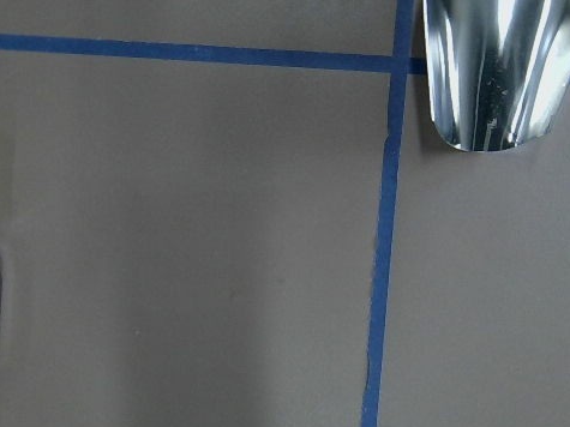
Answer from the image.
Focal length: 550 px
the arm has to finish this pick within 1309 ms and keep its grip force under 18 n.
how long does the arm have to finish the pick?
it has 1309 ms to finish the pick.
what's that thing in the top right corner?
it's a shiny, curved metal piece that looks like a scoop.
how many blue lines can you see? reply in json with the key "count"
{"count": 2}
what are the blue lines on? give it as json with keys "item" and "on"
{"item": "blue lines", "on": "grey surface"}
distance camera the metal scoop at (x=501, y=37)
Give it in centimeters. Round it. Leave out the unit.
32
